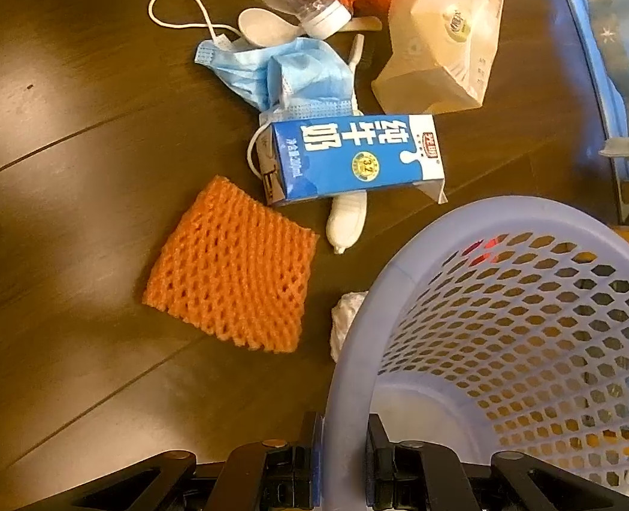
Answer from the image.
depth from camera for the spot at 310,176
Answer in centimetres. 25.6 centimetres
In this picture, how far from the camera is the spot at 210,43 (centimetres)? 25.1 centimetres
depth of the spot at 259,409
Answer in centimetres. 28.7 centimetres
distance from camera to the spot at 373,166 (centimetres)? 27.3 centimetres
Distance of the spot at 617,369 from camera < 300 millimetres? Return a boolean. True
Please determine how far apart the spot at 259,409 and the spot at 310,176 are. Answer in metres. 0.155 metres
